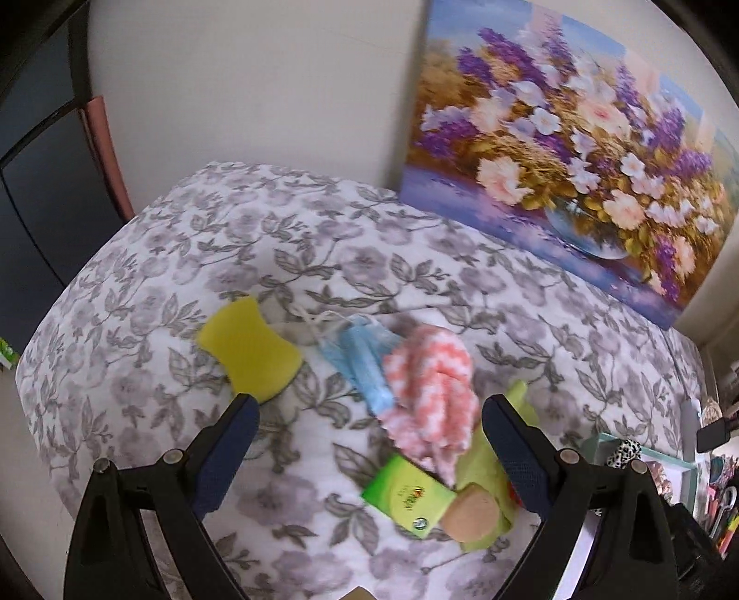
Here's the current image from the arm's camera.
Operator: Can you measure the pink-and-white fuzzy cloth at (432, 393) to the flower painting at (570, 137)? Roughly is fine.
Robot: 0.39 m
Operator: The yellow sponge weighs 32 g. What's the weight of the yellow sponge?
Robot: The yellow sponge weighs 32 g.
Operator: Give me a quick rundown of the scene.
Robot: A table with a gray floral cover holds a yellow sponge, a blue face mask, a fuzzy pink-and-white cloth, a green packet, a tan rounded item and a yellow-green cloth. A colorful flower painting leans at the back, and a tray of small items sits at the right edge. Black gripper jaws show at the bottom of the view.
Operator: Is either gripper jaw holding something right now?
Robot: No, both jaws are open with nothing gripped between them.
